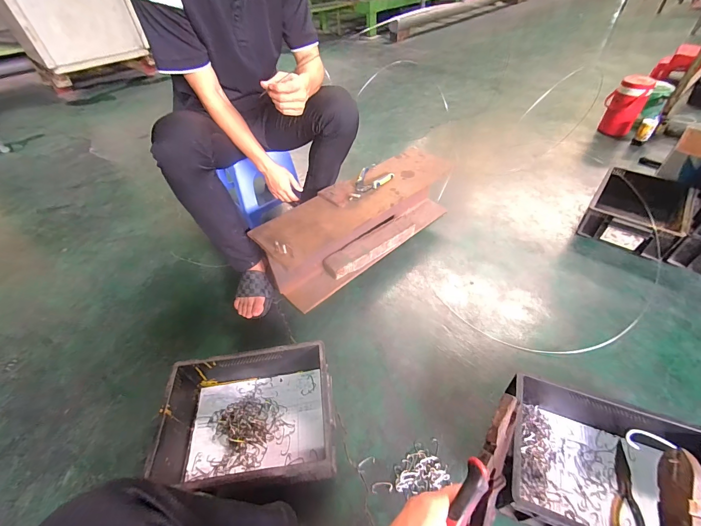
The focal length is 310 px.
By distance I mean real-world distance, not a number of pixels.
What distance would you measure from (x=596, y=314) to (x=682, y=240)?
1.272 feet

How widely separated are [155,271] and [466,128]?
1.726 m

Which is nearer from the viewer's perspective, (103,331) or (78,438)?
(78,438)

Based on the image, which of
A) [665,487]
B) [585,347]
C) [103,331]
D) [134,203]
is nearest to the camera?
[665,487]

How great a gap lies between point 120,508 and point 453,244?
1.054 meters

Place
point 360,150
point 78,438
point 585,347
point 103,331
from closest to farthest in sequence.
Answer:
1. point 78,438
2. point 585,347
3. point 103,331
4. point 360,150

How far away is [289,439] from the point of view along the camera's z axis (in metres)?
0.677

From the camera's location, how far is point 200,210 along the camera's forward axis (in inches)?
31.29

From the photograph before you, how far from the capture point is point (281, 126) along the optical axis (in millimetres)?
960

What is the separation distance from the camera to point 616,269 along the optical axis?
1003 mm

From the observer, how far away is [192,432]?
693 mm

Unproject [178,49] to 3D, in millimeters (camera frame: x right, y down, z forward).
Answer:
(-416, -517, 758)

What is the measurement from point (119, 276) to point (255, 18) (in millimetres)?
913

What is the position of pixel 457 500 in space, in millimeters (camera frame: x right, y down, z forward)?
(95, 211, 278)

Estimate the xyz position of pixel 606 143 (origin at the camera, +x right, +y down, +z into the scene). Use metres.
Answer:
(1.348, -0.627, 1.648)

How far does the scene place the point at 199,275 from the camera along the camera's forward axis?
1.050m

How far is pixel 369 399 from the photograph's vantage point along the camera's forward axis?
0.741 meters

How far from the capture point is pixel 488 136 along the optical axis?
68.53 inches

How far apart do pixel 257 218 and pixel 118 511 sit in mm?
1019

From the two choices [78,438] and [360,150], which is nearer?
[78,438]

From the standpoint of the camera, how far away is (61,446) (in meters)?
0.691

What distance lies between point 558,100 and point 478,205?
1198 mm
